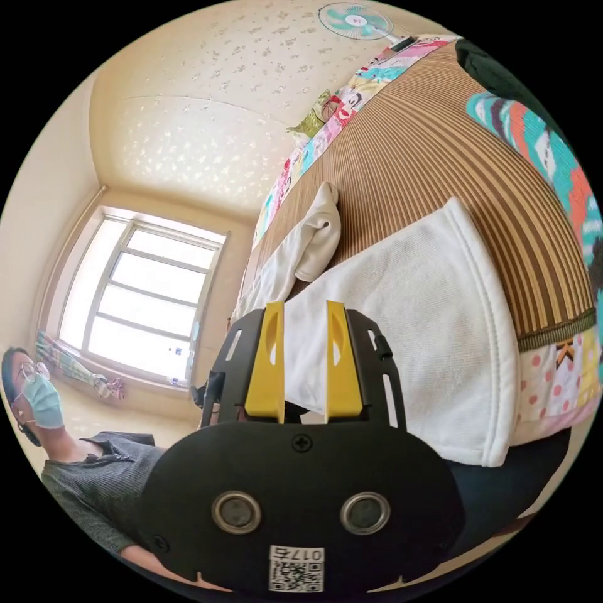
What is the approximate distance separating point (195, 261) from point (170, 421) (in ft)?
6.780

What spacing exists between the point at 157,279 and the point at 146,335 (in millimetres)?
742

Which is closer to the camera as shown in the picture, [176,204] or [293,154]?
[293,154]

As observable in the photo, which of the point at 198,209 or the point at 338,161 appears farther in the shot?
the point at 198,209

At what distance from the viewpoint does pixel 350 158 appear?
0.426m

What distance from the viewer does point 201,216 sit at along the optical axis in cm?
206.6

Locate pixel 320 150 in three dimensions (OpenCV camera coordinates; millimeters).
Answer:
(99, -832, 707)

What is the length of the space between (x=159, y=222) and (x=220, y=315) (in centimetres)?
168.4

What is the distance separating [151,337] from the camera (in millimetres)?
1684

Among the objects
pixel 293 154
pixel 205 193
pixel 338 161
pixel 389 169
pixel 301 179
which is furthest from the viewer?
pixel 205 193

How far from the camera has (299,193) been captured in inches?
30.25

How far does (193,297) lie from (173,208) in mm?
1340

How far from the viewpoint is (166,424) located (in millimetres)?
1293

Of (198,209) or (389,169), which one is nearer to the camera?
(389,169)

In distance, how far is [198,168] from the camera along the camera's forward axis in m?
1.450

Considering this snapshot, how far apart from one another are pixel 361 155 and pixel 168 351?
8.074ft

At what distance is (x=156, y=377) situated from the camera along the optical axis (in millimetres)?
1578

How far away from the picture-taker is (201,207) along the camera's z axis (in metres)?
2.050

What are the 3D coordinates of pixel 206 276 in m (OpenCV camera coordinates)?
(-1.278, -0.427, 2.152)

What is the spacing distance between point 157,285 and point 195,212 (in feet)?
3.726

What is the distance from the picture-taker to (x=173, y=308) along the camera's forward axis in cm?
190.0

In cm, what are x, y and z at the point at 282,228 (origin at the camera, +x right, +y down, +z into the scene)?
(-9.7, -40.8, 84.3)

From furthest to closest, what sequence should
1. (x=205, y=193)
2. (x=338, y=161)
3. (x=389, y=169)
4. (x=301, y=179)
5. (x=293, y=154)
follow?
(x=205, y=193) → (x=293, y=154) → (x=301, y=179) → (x=338, y=161) → (x=389, y=169)
